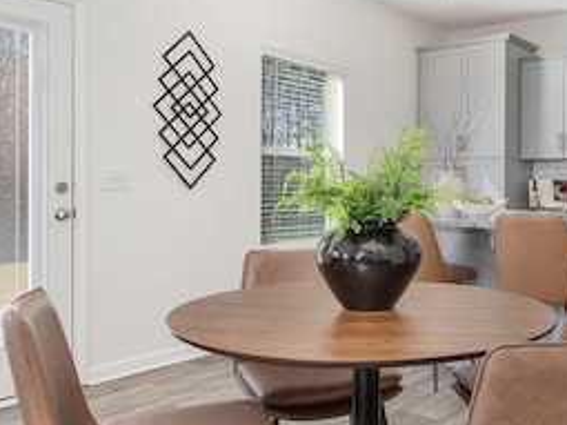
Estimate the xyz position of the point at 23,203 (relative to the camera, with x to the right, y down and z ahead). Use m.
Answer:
(-1.21, -0.05, 3.46)

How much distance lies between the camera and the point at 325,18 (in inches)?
189

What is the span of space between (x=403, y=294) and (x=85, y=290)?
2220 millimetres

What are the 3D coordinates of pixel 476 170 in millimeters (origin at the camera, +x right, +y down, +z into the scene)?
(1722, -373, 5374)

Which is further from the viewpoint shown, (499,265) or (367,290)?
(499,265)

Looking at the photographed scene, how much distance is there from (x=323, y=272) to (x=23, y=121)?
2.25 meters

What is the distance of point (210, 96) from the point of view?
13.5 ft

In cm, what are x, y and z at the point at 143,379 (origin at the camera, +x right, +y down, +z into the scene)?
(-71, 90, 373)

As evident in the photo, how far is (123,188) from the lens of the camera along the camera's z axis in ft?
12.3

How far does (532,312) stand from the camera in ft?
5.17

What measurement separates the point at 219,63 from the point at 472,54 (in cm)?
238

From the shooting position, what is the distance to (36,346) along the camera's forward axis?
4.42ft

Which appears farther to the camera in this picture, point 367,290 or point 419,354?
point 367,290

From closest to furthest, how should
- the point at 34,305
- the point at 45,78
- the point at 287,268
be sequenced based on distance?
the point at 34,305 < the point at 287,268 < the point at 45,78

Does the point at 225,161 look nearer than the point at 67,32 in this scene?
No

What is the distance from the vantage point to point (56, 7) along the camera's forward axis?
3481 mm

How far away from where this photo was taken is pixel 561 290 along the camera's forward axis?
266 centimetres

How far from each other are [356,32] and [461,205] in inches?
97.0

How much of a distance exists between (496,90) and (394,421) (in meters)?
3.33

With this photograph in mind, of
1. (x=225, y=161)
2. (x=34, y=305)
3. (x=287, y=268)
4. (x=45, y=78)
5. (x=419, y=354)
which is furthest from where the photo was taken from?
(x=225, y=161)

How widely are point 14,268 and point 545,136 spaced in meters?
4.04

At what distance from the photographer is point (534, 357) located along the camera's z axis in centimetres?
89

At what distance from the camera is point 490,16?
18.2 feet
